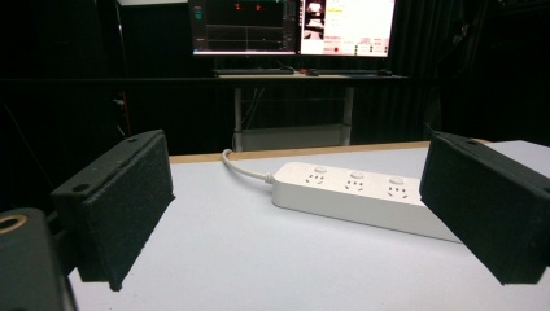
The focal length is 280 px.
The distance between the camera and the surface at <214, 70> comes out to 1.50 meters.
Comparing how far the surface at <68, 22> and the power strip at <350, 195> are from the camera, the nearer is the power strip at <350, 195>.
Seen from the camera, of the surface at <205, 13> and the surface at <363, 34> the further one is the surface at <363, 34>.
